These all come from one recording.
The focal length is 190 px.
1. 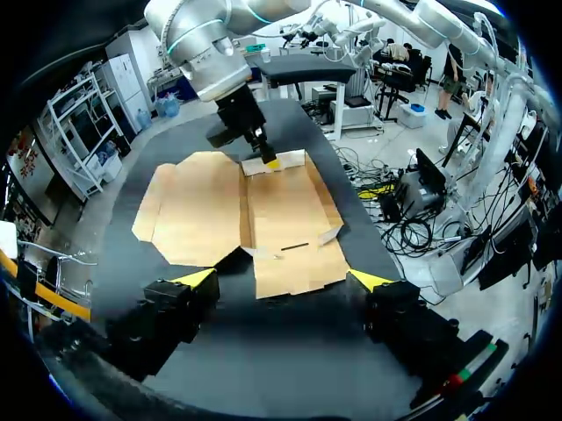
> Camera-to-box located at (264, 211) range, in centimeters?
33.8 cm
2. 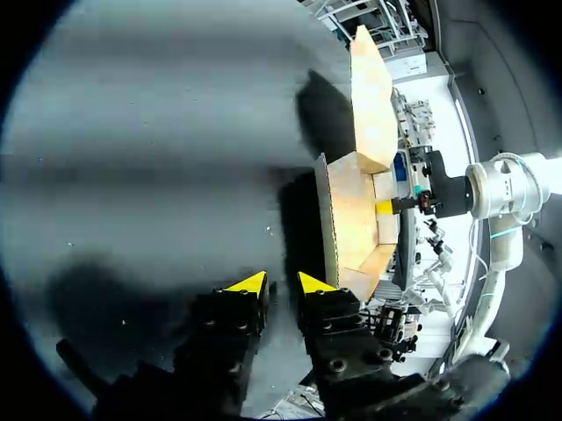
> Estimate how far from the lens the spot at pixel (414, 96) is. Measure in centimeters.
334.1 cm
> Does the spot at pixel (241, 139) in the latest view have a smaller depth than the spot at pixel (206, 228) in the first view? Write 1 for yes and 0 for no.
1
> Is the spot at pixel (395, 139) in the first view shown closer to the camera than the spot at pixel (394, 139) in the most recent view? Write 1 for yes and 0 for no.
0
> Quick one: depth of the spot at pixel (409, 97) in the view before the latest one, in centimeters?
267.0 cm
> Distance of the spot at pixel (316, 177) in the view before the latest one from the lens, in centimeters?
36.3 cm
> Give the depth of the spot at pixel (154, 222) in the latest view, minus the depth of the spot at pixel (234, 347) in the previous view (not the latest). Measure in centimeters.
-13.0 cm
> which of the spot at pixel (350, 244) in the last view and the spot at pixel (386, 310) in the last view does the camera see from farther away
the spot at pixel (386, 310) in the last view
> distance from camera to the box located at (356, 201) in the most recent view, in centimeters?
23.9 cm
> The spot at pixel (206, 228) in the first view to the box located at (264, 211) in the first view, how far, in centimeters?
11.4 cm
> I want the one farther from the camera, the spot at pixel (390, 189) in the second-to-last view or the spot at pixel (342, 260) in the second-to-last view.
the spot at pixel (390, 189) in the second-to-last view
